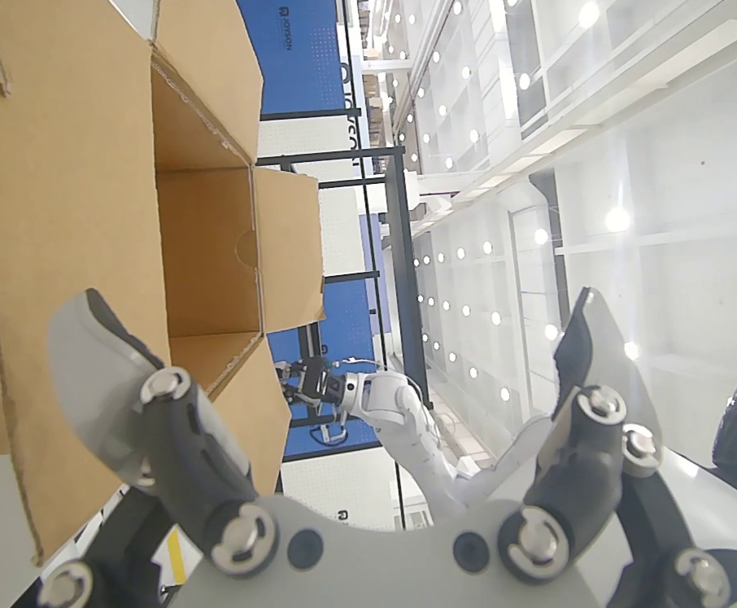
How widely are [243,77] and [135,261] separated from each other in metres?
0.29

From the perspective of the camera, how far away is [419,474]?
78.2 centimetres

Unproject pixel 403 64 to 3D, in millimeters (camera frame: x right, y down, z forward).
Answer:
(524, -3679, 5675)

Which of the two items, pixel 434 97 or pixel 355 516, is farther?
pixel 434 97

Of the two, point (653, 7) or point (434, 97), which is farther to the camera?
point (434, 97)

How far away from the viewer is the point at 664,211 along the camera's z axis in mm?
3852

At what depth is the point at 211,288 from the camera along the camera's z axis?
0.53 metres

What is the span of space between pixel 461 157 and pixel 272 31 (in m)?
3.78

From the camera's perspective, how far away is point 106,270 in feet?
0.57

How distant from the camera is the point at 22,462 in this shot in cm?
12.1

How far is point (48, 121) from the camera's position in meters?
0.14

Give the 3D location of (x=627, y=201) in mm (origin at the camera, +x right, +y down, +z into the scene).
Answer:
(2869, -1126, 4032)

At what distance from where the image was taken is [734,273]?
3402mm

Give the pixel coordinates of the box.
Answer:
(78, 206)

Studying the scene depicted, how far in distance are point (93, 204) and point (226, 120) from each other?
0.25 m

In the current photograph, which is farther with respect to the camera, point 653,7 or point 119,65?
point 653,7

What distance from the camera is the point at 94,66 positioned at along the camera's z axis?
16.2 centimetres

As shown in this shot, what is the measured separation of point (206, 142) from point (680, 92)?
5.10 metres
